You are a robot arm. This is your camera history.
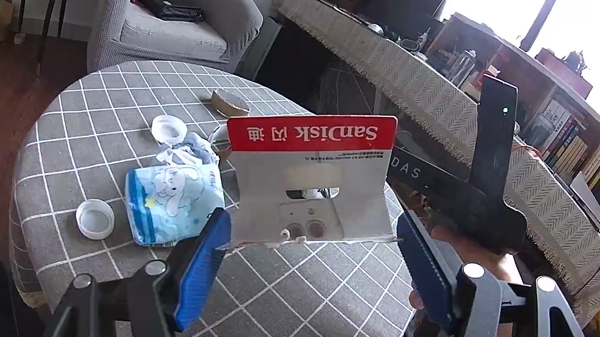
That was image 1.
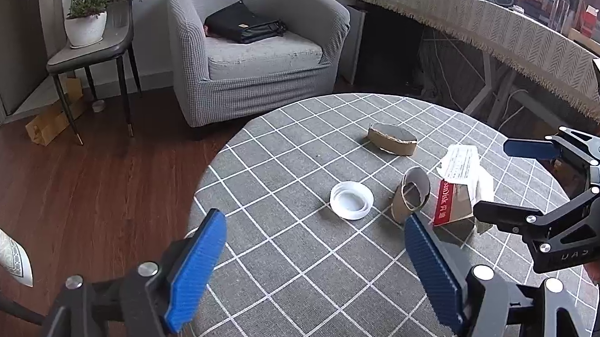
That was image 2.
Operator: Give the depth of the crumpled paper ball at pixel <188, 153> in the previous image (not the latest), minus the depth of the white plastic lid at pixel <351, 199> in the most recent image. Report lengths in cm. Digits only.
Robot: -3.7
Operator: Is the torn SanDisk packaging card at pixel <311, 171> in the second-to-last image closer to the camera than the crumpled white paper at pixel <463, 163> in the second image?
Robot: Yes.
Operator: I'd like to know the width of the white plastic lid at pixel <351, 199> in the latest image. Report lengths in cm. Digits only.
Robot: 4.1
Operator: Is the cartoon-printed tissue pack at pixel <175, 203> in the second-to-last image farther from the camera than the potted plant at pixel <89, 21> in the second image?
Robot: No.
